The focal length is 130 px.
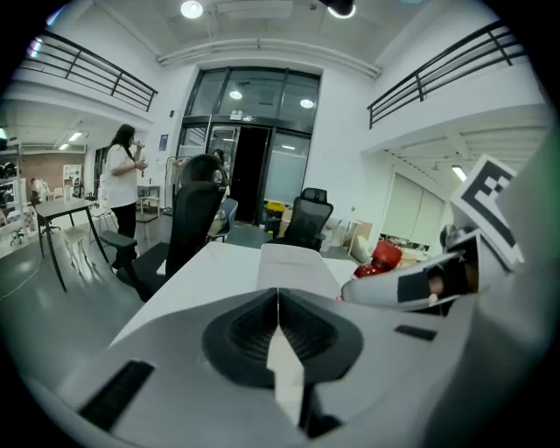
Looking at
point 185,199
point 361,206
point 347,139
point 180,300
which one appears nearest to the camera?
point 180,300

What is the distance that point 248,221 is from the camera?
10.909 feet

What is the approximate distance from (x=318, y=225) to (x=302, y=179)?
1962 mm

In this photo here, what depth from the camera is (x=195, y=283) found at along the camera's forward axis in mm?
303

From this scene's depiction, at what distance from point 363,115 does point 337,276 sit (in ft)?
12.949

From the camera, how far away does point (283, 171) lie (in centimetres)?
309.0

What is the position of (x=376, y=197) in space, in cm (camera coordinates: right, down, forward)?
(251.6, -70.9, 292.6)

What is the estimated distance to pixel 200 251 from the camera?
0.455 metres

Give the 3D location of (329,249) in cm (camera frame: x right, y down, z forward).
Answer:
(111.7, 55.8, 280.1)

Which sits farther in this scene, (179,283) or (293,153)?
(293,153)

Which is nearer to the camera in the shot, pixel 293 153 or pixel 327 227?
pixel 327 227

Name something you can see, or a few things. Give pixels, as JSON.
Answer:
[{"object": "bottle", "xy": [378, 260]}, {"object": "standing person", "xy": [118, 188]}]

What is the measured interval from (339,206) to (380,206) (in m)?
1.239

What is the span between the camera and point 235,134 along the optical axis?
2.755 m

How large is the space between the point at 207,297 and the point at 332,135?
352.9 cm

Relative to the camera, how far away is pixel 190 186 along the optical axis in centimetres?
41.7

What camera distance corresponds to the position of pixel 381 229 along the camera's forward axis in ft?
10.271

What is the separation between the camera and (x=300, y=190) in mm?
3199
